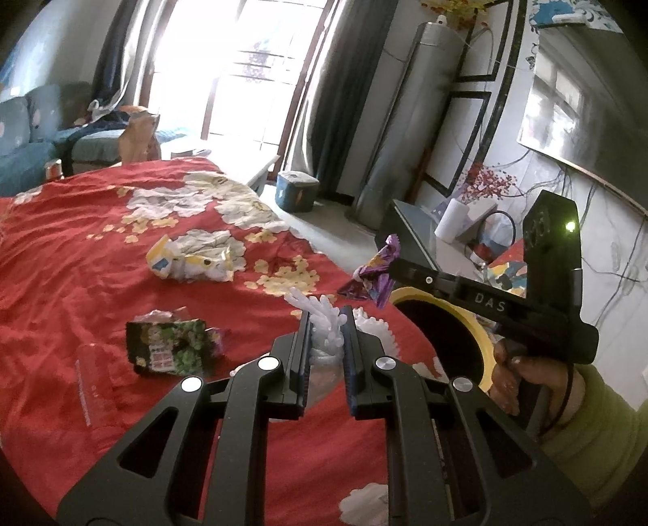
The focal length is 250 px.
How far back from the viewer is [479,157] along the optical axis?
3.887 ft

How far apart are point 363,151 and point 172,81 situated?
2039mm

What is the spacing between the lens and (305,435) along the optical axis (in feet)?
0.533

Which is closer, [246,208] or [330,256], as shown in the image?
[246,208]

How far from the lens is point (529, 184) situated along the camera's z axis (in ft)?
2.634

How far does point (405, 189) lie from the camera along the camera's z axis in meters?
1.857

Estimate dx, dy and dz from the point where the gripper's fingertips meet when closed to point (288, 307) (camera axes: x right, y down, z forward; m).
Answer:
(-0.039, 0.021, 0.142)

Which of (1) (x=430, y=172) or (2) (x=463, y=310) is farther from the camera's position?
(1) (x=430, y=172)

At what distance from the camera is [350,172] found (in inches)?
81.90

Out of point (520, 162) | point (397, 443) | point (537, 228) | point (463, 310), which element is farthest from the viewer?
point (520, 162)

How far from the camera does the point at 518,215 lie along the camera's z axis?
0.850 metres

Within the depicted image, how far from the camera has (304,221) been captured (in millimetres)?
1781

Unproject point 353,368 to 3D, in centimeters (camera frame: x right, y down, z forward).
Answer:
(1.0, 3.6, 7.6)

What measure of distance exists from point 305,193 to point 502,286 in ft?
4.671

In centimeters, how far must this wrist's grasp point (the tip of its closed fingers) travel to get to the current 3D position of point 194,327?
12.6

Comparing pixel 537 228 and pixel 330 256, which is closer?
pixel 537 228

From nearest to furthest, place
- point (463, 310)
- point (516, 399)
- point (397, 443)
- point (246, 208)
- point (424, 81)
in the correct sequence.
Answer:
point (397, 443)
point (516, 399)
point (246, 208)
point (463, 310)
point (424, 81)

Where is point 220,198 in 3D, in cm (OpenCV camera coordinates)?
(-20.1, -11.5, 44.5)

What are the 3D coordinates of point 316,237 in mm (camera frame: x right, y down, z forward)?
(-48, -134, 1645)

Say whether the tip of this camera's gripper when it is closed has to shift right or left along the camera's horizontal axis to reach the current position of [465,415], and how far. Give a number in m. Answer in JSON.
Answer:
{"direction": "right", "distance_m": 0.037}

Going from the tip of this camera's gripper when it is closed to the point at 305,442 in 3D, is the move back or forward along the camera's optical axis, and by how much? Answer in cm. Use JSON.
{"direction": "forward", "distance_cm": 2.6}

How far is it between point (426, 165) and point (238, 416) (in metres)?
2.076

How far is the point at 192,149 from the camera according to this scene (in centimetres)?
111.4

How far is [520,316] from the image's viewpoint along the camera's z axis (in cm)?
10.8

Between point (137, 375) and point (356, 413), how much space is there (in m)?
0.198

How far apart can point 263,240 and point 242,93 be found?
2.243m

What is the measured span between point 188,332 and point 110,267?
0.158 m
